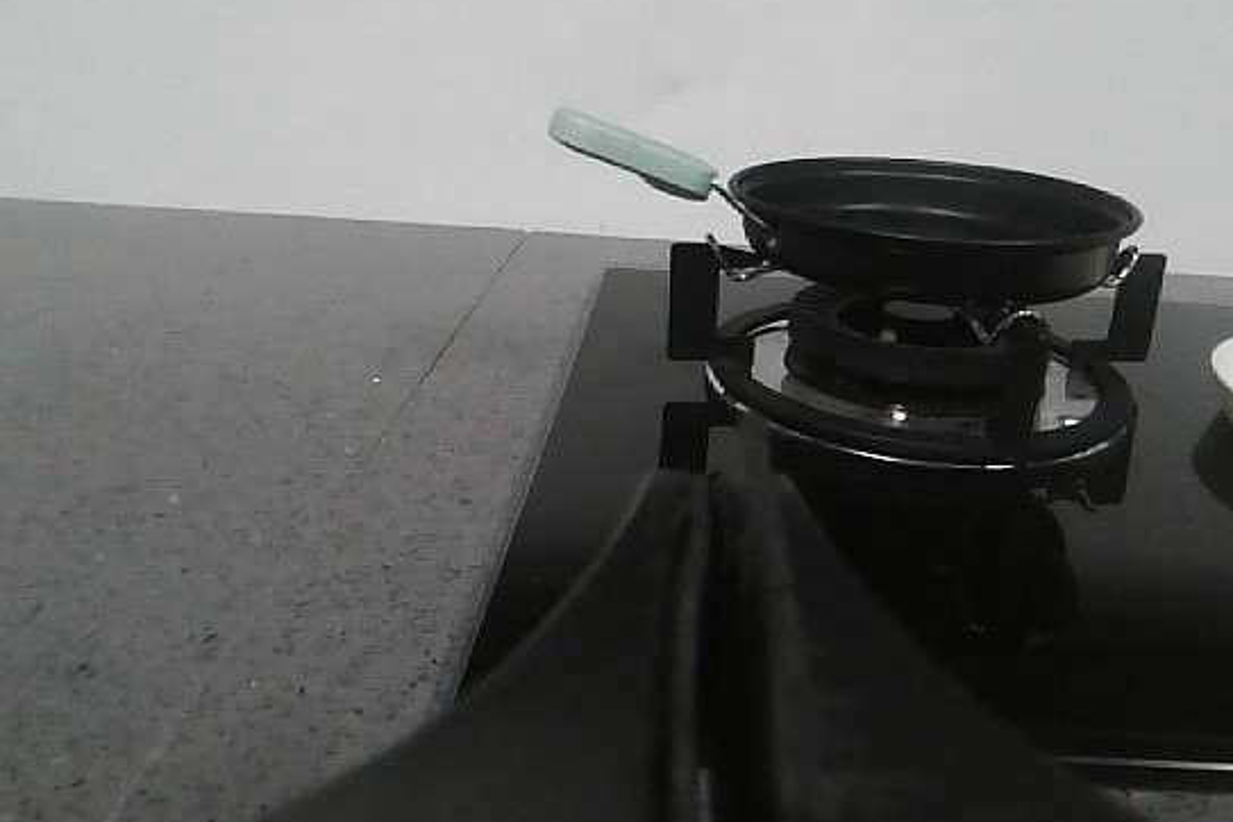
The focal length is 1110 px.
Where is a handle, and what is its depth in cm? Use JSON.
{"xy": [673, 171], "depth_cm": 37.1}
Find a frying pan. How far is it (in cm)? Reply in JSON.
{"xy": [850, 239], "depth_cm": 39.9}
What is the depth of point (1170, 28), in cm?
70.8
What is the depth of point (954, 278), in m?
0.40
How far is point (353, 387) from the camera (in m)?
0.46
